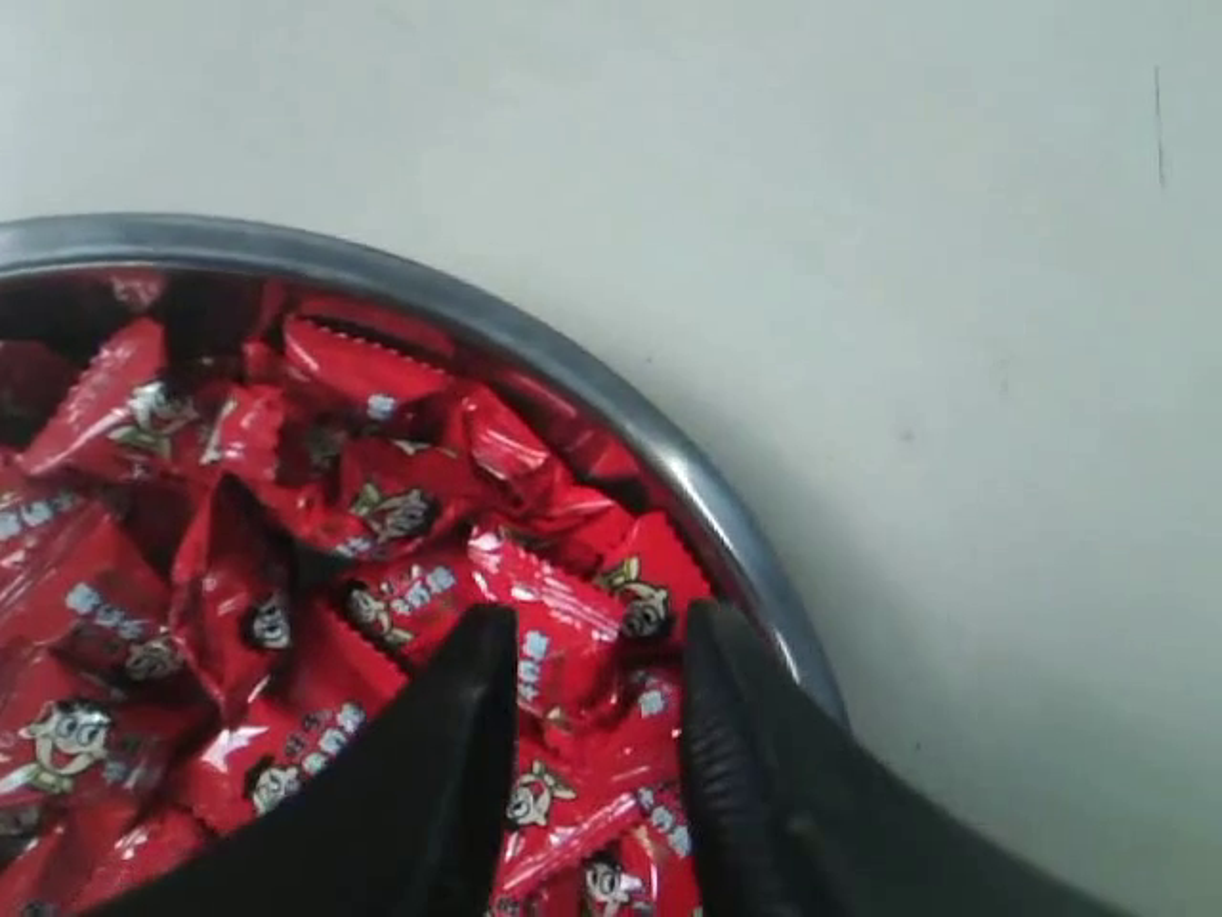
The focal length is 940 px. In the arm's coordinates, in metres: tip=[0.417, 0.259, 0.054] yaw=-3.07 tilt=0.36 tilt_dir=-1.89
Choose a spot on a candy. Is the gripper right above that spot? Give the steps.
Candy: pixel (575, 640)
Going straight down, the gripper lands at: (568, 604)
Gap right in the image ≈ 0.002 m
Gap up in the image ≈ -0.006 m
Image right, in the arm's axes = (cos(yaw), sin(yaw)) = (cos(-3.07), sin(-3.07)) = (-0.997, -0.072)
Image up, in the arm's axes = (-sin(yaw), cos(yaw)) = (0.072, -0.997)
Move = gap right * image right + gap up * image up = 0.002 * (-0.997, -0.072) + (-0.006) * (0.072, -0.997) = (-0.002, 0.006) m
Goal = tip + move = (0.417, 0.259) + (-0.002, 0.006) = (0.415, 0.265) m
Length of the move = sqrt((-0.002)^2 + 0.006^2) = 0.006 m
Lined up (within 0.02 m)? 0.006 < 0.02, so yes
